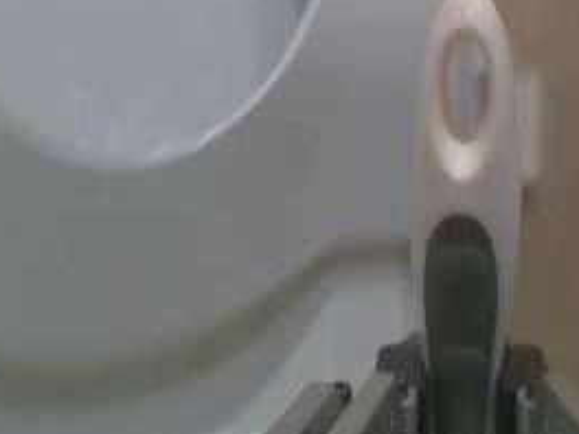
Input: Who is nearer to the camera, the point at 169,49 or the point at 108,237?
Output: point at 108,237
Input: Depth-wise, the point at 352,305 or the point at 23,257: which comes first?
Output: point at 23,257
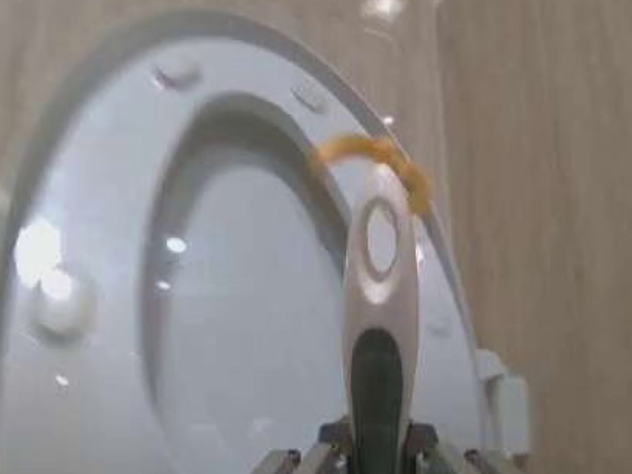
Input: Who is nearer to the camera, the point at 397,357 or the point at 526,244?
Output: point at 397,357
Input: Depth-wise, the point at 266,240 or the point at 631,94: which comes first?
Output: point at 266,240
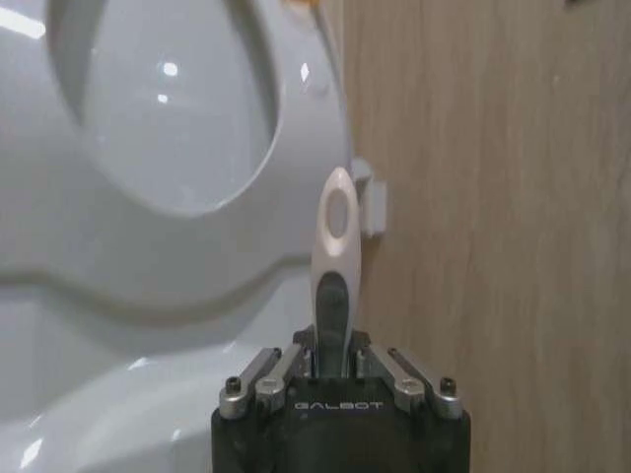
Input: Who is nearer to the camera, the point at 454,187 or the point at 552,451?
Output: point at 552,451
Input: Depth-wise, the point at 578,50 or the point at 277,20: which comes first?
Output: point at 277,20
